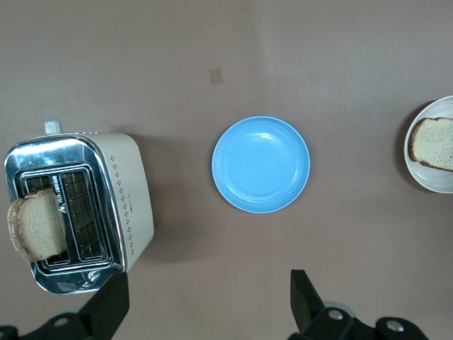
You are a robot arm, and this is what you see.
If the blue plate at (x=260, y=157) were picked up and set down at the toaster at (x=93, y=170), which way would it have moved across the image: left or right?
left

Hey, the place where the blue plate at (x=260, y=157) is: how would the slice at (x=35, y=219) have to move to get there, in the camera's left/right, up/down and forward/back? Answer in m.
0.341 to the right / 0.098 up / 0.181 forward

